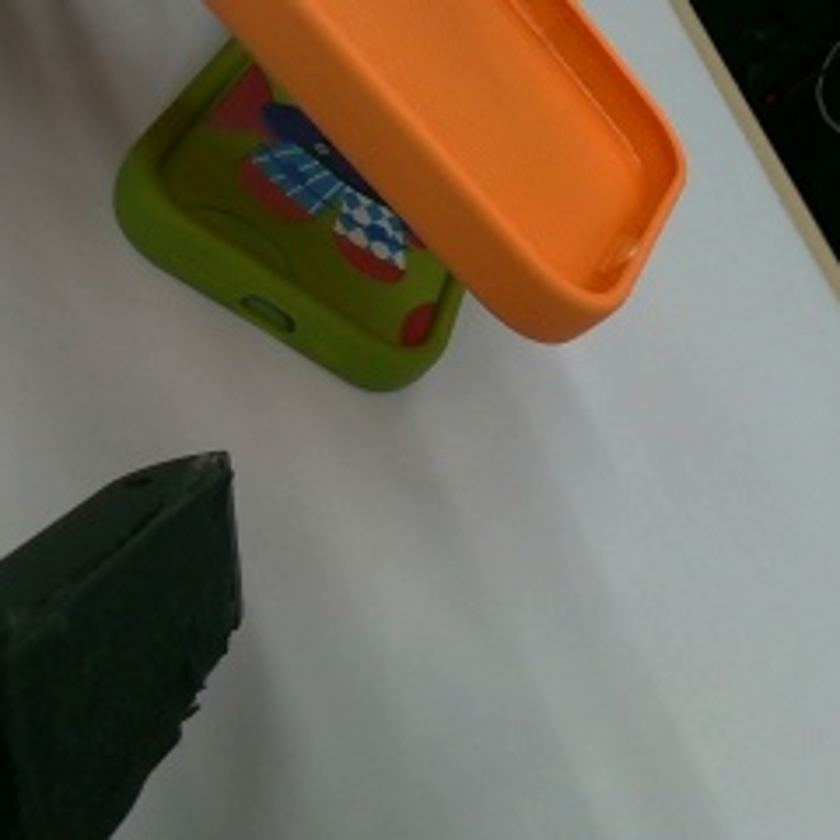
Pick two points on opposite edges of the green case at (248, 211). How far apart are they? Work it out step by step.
Real size ≈ 7.3 cm
Opposite edges: (161, 117), (408, 384)
Size in the image = √((408 − 161)² + (384 − 117)²) = 364 px
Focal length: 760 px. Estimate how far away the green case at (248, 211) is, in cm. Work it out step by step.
Distance = focal length × real size ÷ size in the image = 760 × 7.3 ÷ 364 = 15.2 cm
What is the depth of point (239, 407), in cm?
15.1
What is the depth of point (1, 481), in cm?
12.0
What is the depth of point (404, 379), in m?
0.17
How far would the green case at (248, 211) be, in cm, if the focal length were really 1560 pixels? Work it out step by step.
Distance = focal length × real size ÷ size in the image = 1560 × 7.3 ÷ 364 = 31.3 cm
